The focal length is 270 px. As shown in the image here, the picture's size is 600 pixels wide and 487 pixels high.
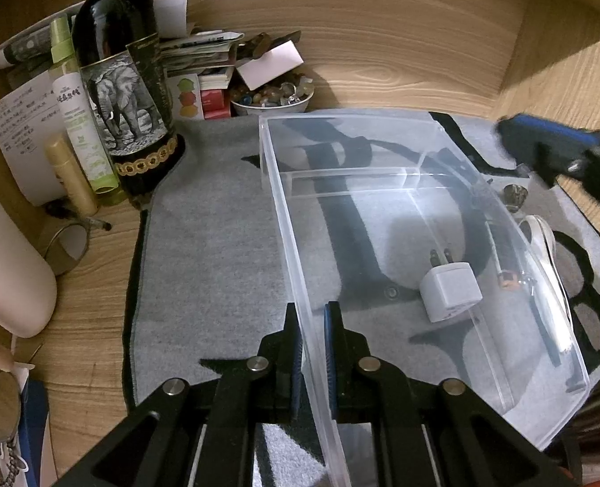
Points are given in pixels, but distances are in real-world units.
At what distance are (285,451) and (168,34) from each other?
358 millimetres

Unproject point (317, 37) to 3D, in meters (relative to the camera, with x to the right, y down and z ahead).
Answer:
(0.020, -0.289, 0.302)

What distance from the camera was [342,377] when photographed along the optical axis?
75mm

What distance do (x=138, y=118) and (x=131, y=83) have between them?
31 mm

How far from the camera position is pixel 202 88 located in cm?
24.0

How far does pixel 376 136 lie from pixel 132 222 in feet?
0.808

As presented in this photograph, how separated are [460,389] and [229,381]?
0.218 ft

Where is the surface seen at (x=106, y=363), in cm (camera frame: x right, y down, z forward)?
(-15.1, 9.2, 15.7)

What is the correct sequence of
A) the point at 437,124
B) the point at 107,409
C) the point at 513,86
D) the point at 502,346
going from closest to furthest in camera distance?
1. the point at 107,409
2. the point at 502,346
3. the point at 437,124
4. the point at 513,86

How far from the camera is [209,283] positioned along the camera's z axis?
0.635 feet

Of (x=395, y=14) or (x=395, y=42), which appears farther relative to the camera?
(x=395, y=42)

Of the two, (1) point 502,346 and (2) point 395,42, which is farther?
(2) point 395,42

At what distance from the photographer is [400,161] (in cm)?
24.3

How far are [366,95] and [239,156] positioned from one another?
25.6cm

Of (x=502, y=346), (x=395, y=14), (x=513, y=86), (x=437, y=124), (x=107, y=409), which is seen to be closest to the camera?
(x=107, y=409)

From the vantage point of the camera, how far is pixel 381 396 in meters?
0.064

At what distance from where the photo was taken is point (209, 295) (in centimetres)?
18.8

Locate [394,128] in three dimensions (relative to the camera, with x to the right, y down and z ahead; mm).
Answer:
(80, -99, 209)

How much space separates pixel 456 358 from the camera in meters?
0.164

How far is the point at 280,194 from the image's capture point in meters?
0.141

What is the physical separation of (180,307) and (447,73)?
526mm

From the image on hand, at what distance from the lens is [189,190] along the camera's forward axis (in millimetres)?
239

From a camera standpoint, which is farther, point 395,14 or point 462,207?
point 395,14
